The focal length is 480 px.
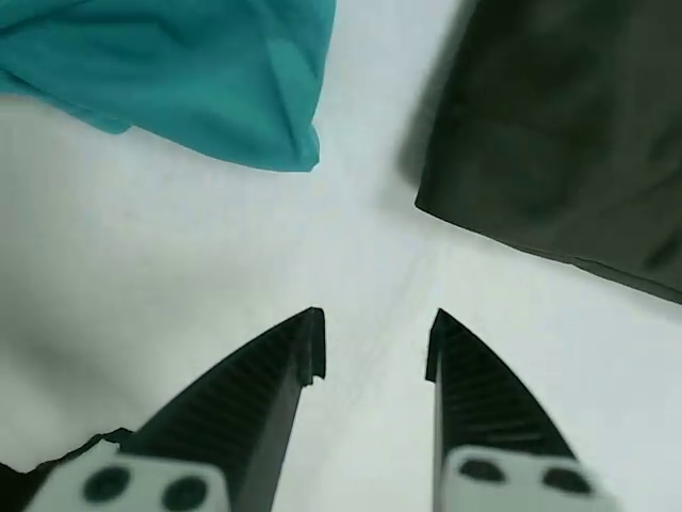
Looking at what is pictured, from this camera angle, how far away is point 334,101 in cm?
18.3

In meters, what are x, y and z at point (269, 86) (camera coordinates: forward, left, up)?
(0.178, 0.030, 0.062)

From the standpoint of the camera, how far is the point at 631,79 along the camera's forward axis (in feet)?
0.509

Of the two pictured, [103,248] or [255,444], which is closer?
[255,444]

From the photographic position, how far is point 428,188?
0.570 feet

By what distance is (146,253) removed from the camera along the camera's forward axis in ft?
0.688

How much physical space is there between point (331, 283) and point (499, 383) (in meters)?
0.119

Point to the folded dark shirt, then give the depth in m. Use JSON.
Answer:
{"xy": [565, 128], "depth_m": 0.158}

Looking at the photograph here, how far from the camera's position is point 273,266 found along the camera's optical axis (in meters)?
0.211

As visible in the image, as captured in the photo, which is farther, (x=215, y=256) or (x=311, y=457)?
(x=311, y=457)

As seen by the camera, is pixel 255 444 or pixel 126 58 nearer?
pixel 255 444

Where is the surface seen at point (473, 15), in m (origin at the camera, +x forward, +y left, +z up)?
(0.168, -0.043, 0.084)

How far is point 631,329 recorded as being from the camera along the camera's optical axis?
220 millimetres

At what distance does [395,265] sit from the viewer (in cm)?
21.0

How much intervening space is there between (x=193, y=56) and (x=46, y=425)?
0.202 metres

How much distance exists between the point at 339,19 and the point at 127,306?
0.153 metres

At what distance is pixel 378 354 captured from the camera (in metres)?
0.228

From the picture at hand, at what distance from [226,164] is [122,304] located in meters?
0.084
